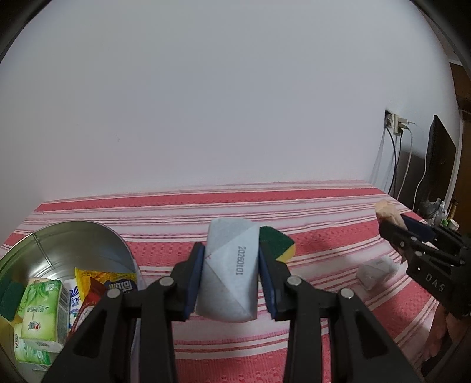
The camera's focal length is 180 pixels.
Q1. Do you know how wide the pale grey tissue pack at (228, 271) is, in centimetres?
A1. 3.3 centimetres

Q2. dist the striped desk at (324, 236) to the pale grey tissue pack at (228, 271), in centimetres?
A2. 24.7 centimetres

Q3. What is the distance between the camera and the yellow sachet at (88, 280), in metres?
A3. 0.131 metres

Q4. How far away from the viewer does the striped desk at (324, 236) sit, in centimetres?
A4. 28.2 centimetres

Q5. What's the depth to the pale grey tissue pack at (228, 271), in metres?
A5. 0.098 metres

